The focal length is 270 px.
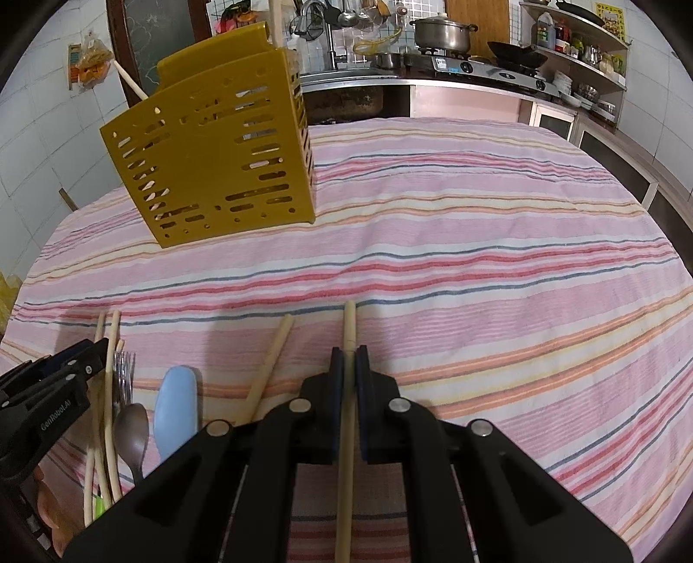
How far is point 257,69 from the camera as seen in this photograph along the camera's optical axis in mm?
110

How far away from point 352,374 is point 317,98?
0.974 meters

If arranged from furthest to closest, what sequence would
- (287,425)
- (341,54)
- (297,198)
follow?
(341,54) → (297,198) → (287,425)

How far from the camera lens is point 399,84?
0.752 m

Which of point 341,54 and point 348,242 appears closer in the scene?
point 348,242

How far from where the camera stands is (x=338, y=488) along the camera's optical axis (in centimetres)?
8.7

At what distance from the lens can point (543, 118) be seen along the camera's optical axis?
30.64 inches

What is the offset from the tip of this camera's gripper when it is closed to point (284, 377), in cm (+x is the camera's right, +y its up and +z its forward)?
(-3.1, -0.8, -0.9)

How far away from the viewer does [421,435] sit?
2.38 inches

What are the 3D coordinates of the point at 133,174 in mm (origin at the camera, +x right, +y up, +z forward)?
(-166, 85, 144)

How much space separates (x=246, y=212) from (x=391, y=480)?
0.634 ft

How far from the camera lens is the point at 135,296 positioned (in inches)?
6.48

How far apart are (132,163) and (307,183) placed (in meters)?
0.142

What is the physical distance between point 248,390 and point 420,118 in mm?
383

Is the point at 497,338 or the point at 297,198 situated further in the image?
the point at 297,198

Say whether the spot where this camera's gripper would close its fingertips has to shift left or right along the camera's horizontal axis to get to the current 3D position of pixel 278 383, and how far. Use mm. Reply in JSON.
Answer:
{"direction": "left", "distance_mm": 34}

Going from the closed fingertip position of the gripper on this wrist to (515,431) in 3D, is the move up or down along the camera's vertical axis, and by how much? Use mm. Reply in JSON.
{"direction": "down", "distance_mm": 31}

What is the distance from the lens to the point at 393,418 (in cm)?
7.0

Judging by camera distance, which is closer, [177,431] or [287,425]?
[287,425]

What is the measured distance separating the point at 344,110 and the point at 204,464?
1052 millimetres

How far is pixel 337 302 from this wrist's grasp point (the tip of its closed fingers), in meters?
0.031

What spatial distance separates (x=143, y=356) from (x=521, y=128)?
54.0 cm

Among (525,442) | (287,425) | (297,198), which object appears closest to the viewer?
(287,425)

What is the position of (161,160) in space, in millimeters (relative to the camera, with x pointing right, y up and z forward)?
(-134, 89, 142)

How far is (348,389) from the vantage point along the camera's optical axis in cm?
11.3

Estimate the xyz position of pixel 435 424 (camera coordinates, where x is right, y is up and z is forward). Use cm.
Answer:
(2.5, -3.9, 6.5)

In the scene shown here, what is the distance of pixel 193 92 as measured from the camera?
4.40 inches
